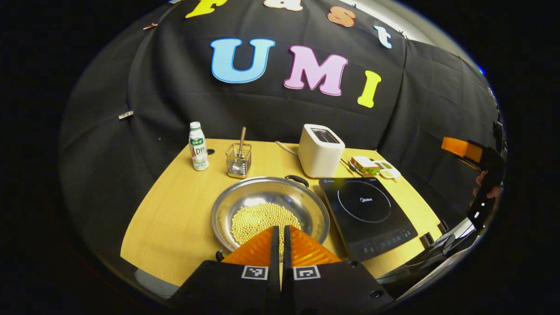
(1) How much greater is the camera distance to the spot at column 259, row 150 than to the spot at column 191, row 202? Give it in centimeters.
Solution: 34.9 centimetres
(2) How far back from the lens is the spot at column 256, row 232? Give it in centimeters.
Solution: 32.9 centimetres
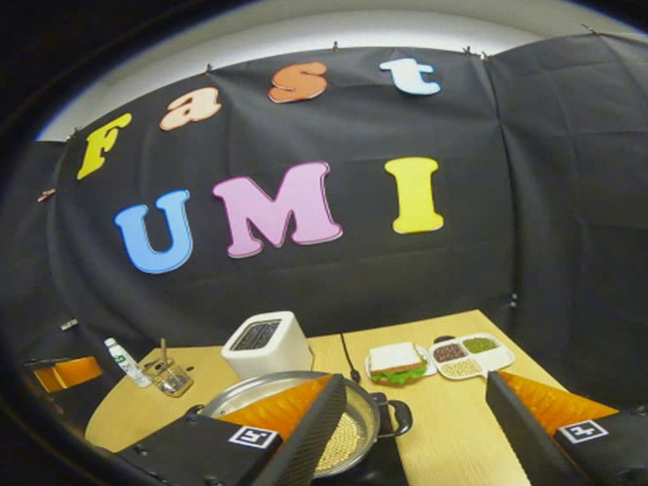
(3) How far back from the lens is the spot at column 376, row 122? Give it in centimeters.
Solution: 67.9 centimetres
